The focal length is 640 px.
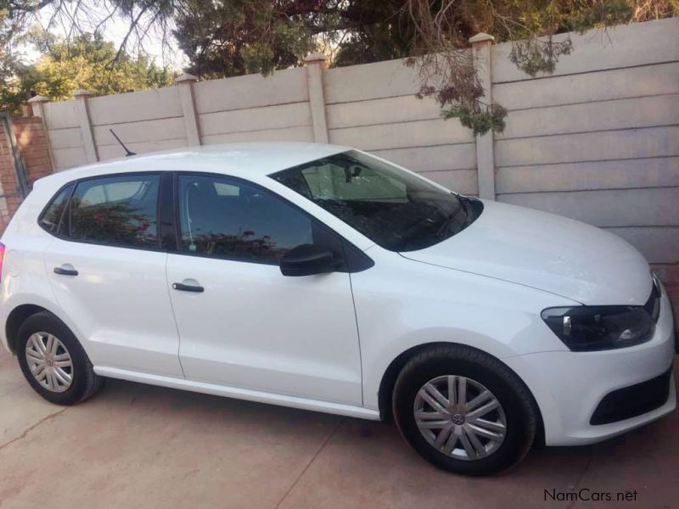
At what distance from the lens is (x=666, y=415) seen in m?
3.16

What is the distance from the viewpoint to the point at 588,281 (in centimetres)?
302

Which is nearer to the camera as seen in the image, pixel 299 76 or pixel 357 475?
pixel 357 475

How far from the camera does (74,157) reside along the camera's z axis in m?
8.30

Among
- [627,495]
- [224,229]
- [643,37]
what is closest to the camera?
[627,495]

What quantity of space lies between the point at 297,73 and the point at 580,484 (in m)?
4.95

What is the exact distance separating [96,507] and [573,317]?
254 centimetres

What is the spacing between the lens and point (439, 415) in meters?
3.10

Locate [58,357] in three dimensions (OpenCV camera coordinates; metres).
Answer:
(-1.88, 0.69, 4.25)

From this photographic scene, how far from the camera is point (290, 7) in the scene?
269 inches

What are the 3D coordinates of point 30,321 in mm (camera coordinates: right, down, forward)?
(-2065, 446, 4250)

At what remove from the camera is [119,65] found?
7.39 meters

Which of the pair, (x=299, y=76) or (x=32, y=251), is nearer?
(x=32, y=251)

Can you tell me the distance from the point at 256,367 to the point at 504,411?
1.34 meters

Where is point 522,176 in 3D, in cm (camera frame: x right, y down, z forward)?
(171, -74, 595)

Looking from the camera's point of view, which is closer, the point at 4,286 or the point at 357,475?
the point at 357,475

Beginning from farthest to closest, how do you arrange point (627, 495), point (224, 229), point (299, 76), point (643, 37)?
point (299, 76)
point (643, 37)
point (224, 229)
point (627, 495)

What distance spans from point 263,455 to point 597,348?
188 cm

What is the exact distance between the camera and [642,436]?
11.0 feet

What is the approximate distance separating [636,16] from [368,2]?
9.25ft

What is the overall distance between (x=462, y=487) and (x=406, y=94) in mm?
4132

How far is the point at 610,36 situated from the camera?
5.35 m

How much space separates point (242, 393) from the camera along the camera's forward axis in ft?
11.8
